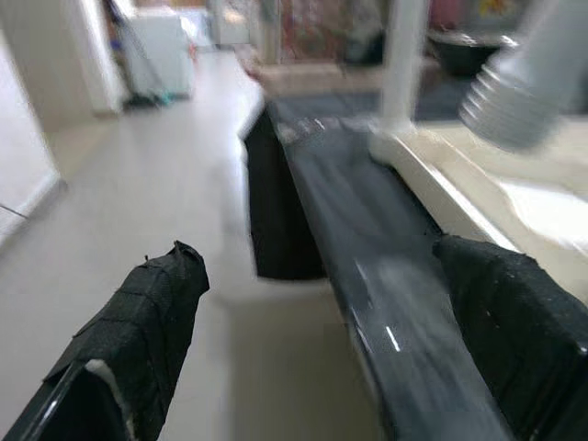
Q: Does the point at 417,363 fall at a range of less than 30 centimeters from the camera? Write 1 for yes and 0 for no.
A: 1
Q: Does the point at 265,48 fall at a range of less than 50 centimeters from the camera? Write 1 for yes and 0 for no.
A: 0
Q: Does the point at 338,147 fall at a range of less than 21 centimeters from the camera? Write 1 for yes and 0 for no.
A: 0
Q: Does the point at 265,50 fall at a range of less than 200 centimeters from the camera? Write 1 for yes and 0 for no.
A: 1
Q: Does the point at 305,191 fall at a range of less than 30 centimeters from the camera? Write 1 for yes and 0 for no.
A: 0
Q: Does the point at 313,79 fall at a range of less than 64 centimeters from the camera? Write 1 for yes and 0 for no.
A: 0
